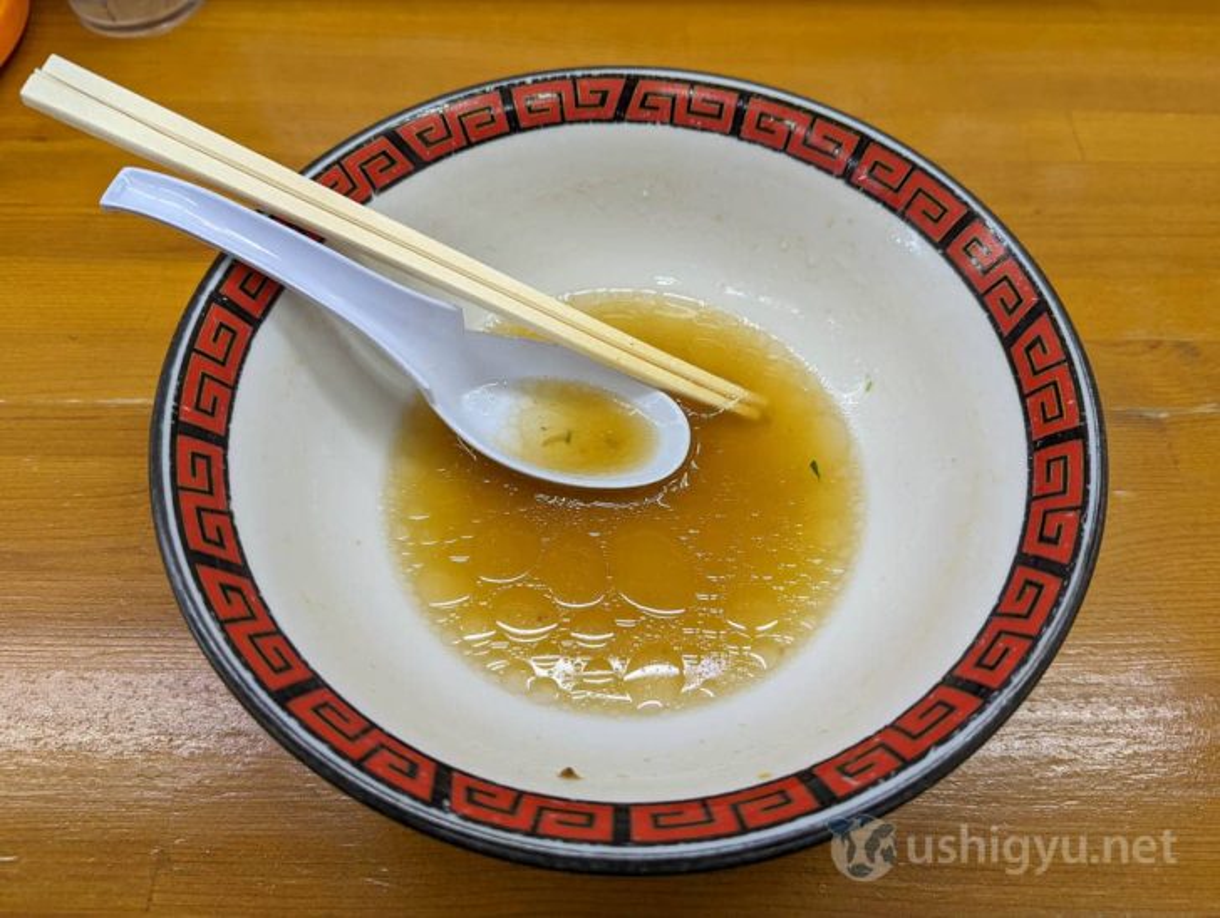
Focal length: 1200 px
the wooden chopsticks range from camera = 11.2 inches.
closer: pixel 1130,141 or pixel 1130,577 = Pixel 1130,577.
further back: pixel 1063,711 or pixel 1054,195 = Pixel 1054,195.
the wooden chopsticks located at 354,226 ↔ pixel 1063,711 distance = 7.9 inches.
